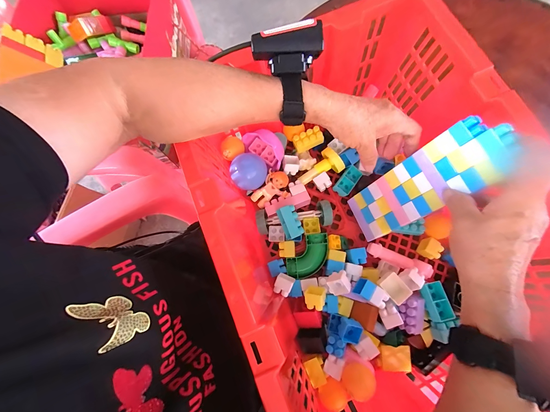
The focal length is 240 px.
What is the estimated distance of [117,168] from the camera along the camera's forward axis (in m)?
0.386

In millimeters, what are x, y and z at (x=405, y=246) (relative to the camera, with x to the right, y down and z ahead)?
(198, 62, 370)

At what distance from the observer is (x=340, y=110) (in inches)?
10.23

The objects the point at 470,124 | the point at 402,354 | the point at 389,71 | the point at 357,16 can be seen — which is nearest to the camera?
the point at 470,124

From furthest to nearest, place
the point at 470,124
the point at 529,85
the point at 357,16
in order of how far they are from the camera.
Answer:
the point at 529,85 → the point at 357,16 → the point at 470,124

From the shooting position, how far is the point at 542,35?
498mm

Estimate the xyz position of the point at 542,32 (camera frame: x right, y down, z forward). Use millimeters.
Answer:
(547, -355, 499)

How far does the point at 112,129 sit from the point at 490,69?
1.274 feet

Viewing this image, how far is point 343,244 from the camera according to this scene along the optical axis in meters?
0.366

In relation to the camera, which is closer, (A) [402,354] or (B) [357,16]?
(B) [357,16]

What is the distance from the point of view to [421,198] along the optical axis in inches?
11.72

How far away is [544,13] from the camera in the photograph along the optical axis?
51.0cm

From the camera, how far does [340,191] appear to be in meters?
0.386

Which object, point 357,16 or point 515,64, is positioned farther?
point 515,64

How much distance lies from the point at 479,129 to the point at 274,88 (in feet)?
0.680

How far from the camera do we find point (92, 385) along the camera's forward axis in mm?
164

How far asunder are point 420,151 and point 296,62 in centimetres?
17.6

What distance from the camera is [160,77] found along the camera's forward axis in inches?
8.60

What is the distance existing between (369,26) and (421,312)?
1.232 feet

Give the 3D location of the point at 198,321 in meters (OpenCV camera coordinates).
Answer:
(-0.111, 0.169, 0.357)

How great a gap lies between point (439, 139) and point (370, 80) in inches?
7.27

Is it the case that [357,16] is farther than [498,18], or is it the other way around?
[498,18]

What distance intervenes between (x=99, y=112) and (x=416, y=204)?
0.348m
